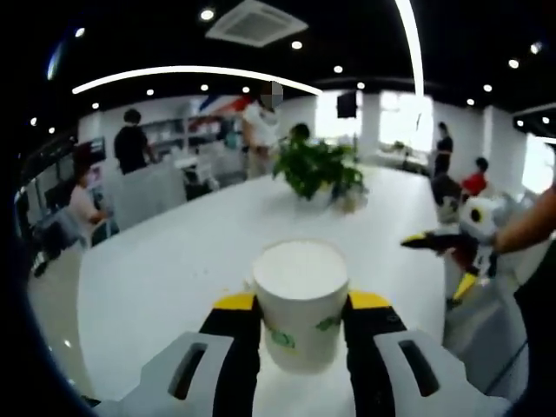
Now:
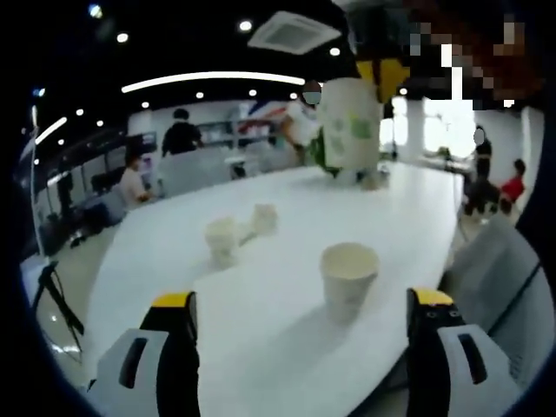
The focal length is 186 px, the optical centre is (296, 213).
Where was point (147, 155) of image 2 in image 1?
[96, 164]
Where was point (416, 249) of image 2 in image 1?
[417, 299]
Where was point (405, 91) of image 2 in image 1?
[362, 85]
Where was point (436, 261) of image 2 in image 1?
[436, 309]
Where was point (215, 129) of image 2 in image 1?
[166, 127]
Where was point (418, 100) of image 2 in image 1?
[375, 93]
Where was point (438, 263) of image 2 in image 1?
[438, 311]
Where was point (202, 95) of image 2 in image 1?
[153, 92]
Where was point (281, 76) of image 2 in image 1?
[236, 70]
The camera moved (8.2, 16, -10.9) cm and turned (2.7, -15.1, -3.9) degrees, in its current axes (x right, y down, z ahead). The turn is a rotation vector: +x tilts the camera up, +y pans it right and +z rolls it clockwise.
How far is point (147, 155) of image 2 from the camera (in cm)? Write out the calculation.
Same point in image 1: (96, 164)
Lens distortion: too large to triangulate
Estimated depth ≈ 219.1 cm
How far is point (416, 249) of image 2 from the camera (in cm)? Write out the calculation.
Same point in image 1: (417, 299)
Lens distortion: too large to triangulate
Estimated depth ≈ 35.6 cm
